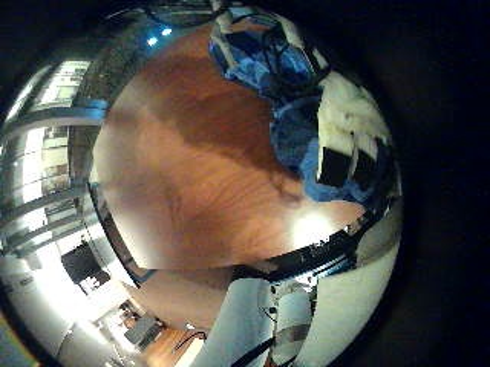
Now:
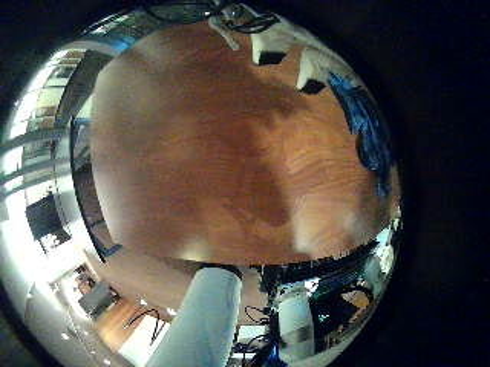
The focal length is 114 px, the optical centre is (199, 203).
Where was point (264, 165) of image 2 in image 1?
[187, 203]
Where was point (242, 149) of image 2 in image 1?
[174, 198]
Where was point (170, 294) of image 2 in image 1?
[212, 313]
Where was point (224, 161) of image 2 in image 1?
[170, 207]
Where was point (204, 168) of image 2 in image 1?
[164, 213]
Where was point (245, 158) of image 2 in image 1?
[177, 202]
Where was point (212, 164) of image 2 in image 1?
[166, 210]
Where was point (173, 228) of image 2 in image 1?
[164, 249]
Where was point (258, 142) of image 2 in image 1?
[179, 192]
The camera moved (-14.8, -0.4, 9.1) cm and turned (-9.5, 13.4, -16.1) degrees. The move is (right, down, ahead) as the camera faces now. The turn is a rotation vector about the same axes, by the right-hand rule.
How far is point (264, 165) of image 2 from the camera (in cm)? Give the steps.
In image 1: (187, 203)
Lens distortion: too large to triangulate
Depth ≈ 12.5 cm
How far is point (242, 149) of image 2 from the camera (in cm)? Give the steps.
In image 1: (174, 198)
Lens distortion: too large to triangulate
Depth ≈ 12.7 cm
